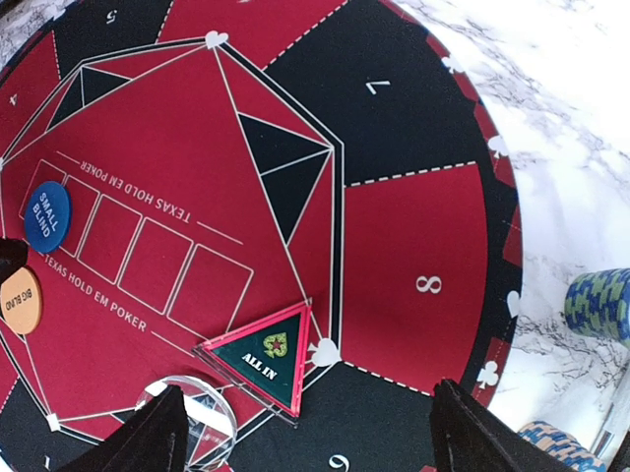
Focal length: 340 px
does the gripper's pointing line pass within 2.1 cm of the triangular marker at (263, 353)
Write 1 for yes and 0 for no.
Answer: 0
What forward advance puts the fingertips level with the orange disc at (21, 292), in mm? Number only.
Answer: 82
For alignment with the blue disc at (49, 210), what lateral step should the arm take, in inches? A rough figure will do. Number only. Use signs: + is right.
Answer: -7
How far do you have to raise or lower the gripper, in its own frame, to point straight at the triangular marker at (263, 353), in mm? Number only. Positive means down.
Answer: 40
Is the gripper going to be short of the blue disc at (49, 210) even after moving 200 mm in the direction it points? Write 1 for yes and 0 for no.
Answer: 0
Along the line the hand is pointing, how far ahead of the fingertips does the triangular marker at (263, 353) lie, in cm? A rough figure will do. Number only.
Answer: 6
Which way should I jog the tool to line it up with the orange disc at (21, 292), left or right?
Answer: left
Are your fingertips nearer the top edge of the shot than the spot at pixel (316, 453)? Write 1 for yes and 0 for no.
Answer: 1
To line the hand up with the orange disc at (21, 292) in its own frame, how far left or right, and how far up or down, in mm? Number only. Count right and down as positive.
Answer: [-202, 28]
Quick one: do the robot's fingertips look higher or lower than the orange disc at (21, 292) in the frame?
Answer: lower
